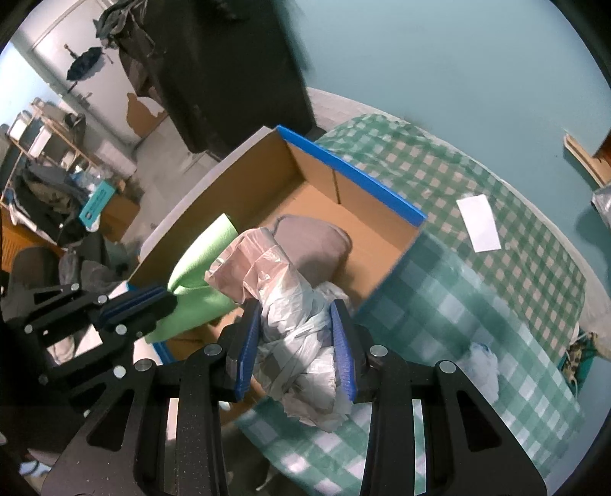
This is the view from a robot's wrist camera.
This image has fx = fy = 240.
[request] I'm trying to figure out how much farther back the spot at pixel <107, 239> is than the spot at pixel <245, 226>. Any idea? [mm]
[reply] 1094 mm
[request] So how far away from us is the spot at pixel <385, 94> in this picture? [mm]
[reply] 678 mm
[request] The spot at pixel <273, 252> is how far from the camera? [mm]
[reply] 112 mm
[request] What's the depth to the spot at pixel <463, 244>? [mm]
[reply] 569 mm
